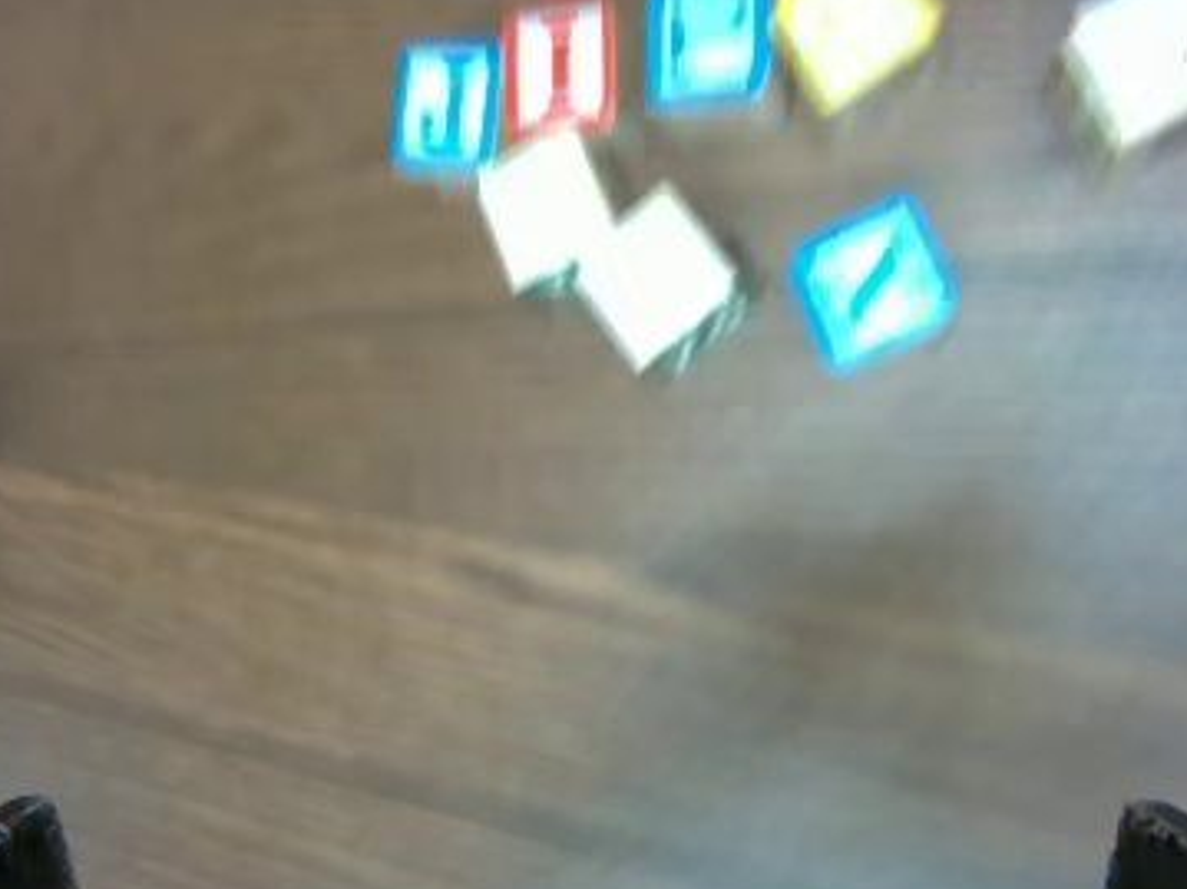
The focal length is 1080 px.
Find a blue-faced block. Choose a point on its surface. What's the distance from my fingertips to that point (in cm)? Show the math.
Where the fingertips would meet: at (580, 862), depth: about 9.5 cm
Blue-faced block: at (867, 269), depth: about 24.4 cm
Forward = object depth - fingertip depth = 24.4 - 9.5 = 14.9 cm
Right of the fingertips: about 6.5 cm
Down from the fingertips: about -8.0 cm
Distance = sqrt(forward^2 + right^2 + down^2) = sqrt(14.9^2 + 6.5^2 + (-8.0)^2) = 18.1 cm
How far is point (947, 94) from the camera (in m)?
0.268
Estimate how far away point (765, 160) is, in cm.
28.3
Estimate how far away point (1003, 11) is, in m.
0.264
